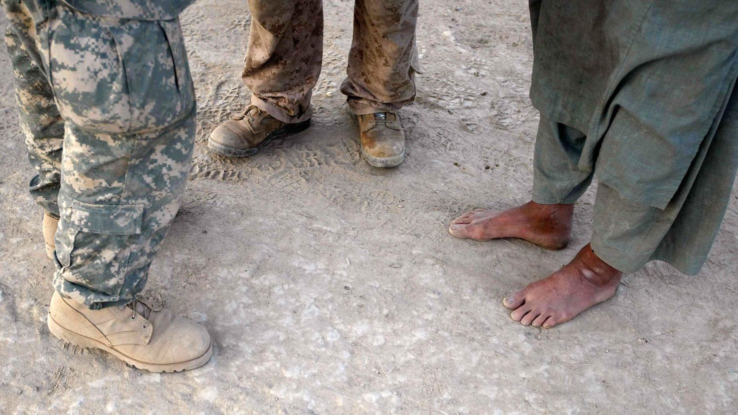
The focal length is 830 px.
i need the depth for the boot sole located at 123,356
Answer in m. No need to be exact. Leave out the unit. 1.43
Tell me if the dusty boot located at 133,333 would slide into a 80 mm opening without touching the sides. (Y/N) N
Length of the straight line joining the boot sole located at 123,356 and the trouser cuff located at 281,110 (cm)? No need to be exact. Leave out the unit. 74
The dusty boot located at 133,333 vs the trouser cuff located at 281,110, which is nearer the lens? dusty boot
